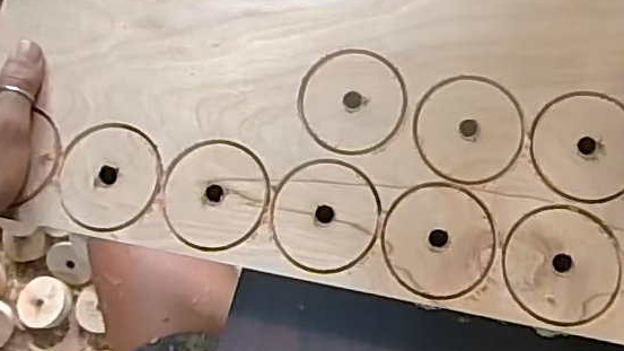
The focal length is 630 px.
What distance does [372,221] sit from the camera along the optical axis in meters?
0.376

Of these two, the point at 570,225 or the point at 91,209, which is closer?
the point at 570,225

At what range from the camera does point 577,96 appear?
0.365 metres

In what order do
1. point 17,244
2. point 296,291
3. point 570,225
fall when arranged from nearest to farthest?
1. point 570,225
2. point 296,291
3. point 17,244

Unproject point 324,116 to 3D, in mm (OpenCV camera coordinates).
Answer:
(9, -37, 392)

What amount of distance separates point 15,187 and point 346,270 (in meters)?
0.208

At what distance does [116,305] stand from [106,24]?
0.270 meters

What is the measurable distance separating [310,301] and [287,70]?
143 mm

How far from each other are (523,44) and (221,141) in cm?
19.6

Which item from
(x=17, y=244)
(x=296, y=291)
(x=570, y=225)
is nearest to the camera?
(x=570, y=225)

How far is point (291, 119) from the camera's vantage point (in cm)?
39.5

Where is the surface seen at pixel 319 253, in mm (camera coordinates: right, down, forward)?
(7, 44, 377)

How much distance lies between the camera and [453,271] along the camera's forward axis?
0.361 metres

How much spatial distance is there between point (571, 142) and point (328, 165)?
14.6cm

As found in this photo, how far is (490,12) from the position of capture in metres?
0.384

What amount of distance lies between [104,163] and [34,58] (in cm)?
8.6

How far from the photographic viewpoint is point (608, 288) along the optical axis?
0.345 metres

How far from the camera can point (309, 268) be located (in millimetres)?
378

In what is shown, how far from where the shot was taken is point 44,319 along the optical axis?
0.910 meters

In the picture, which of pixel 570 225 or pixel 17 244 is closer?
pixel 570 225

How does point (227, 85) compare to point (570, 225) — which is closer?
point (570, 225)

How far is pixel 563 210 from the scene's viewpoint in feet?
1.167

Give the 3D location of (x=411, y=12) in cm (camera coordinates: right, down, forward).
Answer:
(6.4, -10.4, 39.1)
